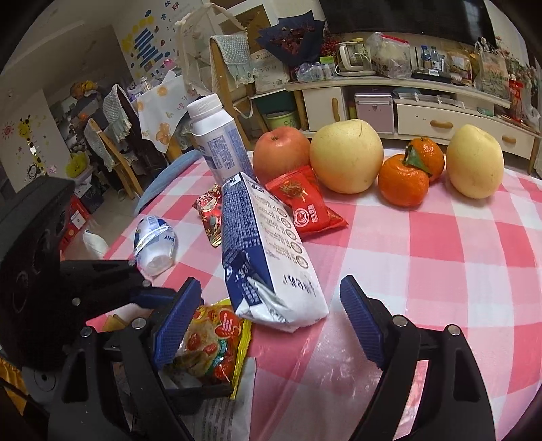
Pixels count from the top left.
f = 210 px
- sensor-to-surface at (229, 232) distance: 13.0 cm
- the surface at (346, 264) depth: 15.9 cm
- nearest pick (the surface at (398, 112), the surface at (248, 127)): the surface at (398, 112)
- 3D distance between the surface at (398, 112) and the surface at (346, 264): 114.8 cm
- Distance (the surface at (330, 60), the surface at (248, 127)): 87.5 cm
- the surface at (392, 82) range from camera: 77.8 cm
